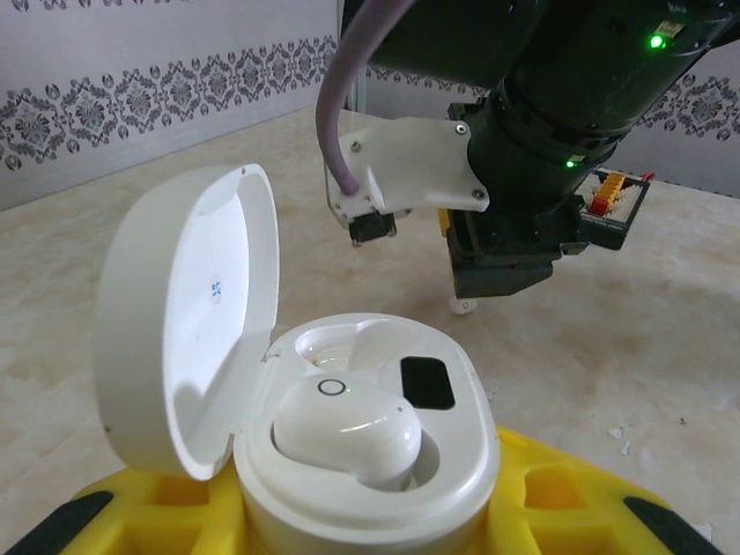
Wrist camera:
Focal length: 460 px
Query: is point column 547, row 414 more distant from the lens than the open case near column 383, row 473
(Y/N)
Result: Y
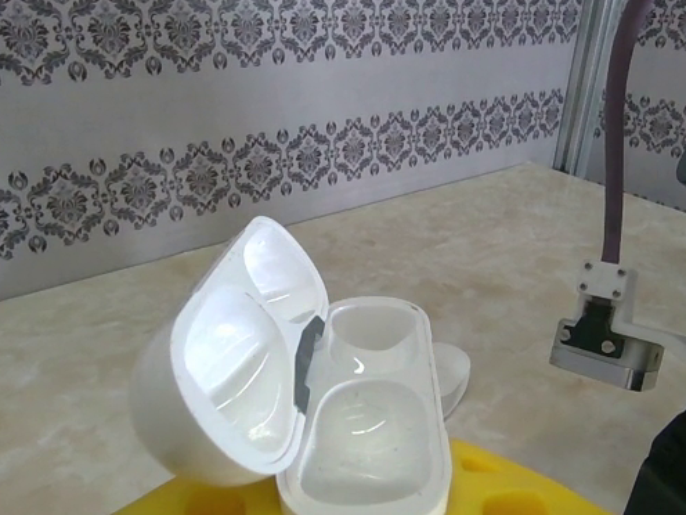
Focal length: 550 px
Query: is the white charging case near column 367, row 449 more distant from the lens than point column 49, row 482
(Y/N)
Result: N
